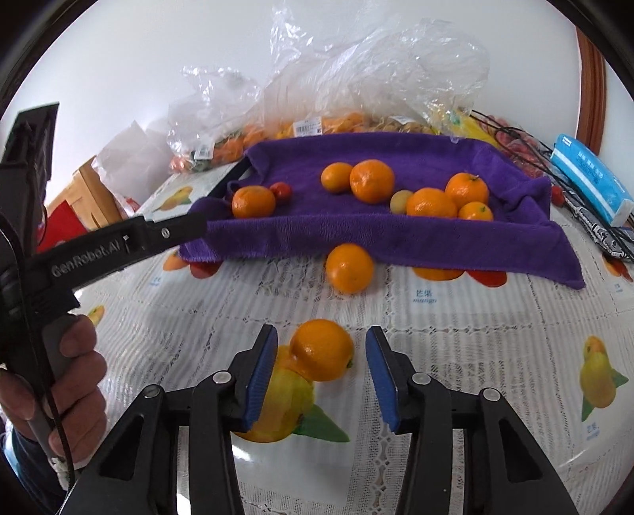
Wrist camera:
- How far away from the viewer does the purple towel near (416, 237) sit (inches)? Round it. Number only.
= 6
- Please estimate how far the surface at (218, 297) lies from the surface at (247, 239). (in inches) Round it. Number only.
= 2
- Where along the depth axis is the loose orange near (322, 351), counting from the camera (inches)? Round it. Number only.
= 4
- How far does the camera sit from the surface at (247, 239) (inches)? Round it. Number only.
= 7
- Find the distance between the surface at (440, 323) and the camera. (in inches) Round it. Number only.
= 6
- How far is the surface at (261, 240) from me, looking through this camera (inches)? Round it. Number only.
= 7
